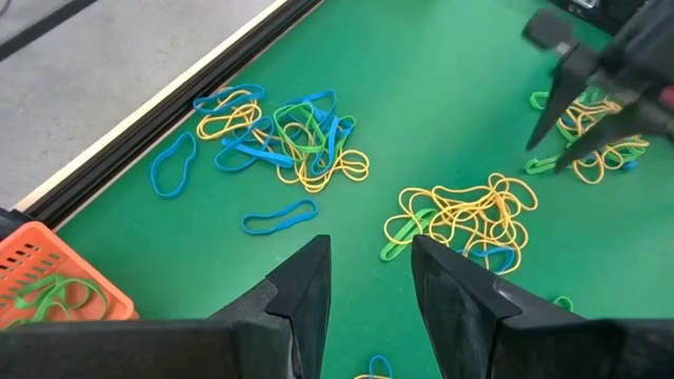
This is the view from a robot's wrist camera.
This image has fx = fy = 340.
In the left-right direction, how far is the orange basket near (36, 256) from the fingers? Left 260 millimetres.
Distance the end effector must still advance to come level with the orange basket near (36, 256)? 145 millimetres.
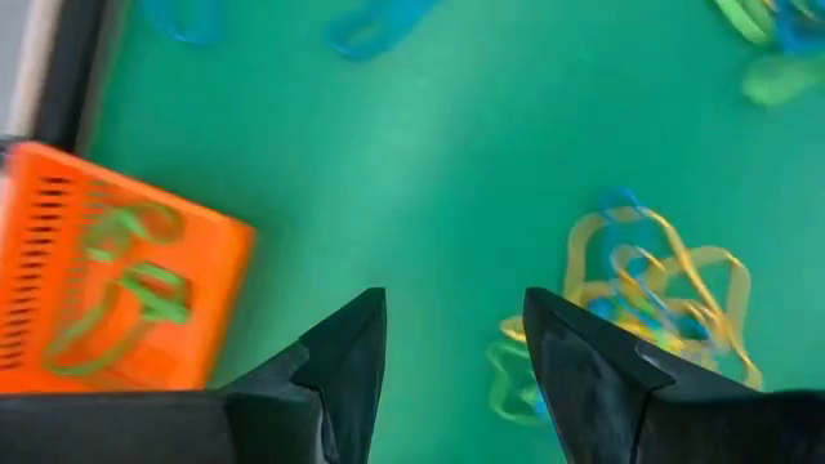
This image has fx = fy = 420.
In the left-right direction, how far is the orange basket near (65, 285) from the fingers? Left 221 millimetres.
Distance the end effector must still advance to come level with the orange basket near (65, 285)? 125 millimetres.
